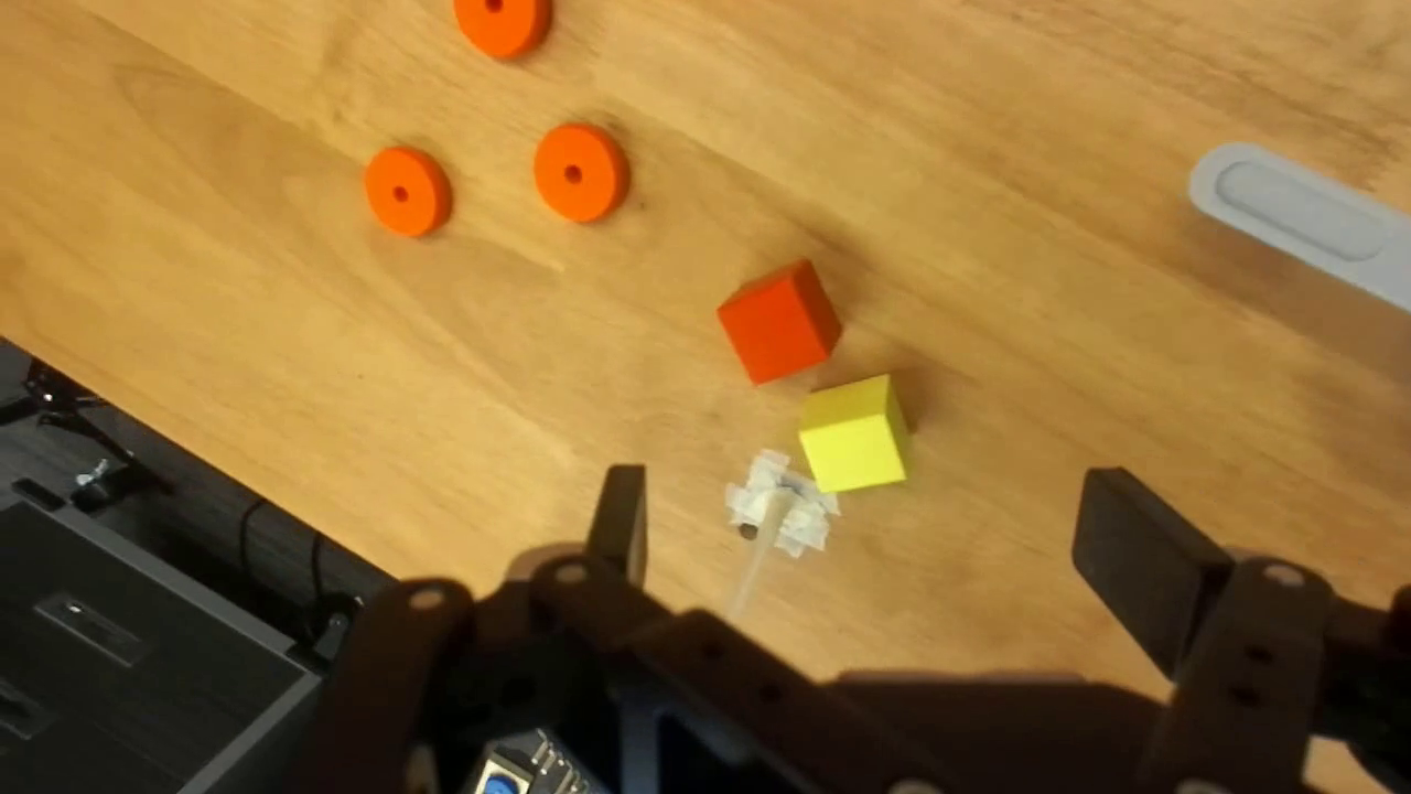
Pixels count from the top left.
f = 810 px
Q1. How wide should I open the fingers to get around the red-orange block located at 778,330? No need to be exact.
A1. Maybe 4 cm.

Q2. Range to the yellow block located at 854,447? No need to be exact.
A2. Estimated at 30 cm.

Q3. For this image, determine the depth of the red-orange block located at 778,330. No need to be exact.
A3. The camera is 29 cm from the red-orange block located at 778,330.

